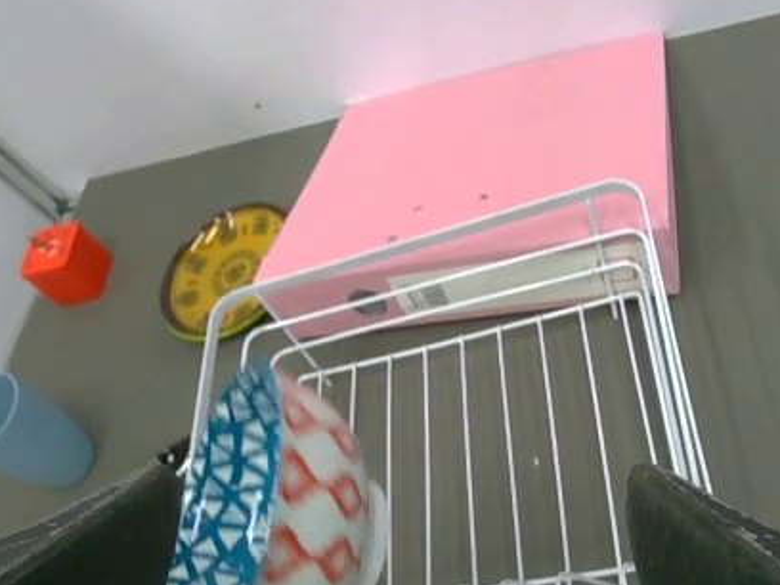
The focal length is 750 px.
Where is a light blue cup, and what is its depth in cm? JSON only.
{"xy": [6, 429], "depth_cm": 58.9}
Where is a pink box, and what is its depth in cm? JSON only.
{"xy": [423, 161], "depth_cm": 63.3}
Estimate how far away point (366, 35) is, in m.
0.700
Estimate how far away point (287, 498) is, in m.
0.230
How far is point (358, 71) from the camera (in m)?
0.738
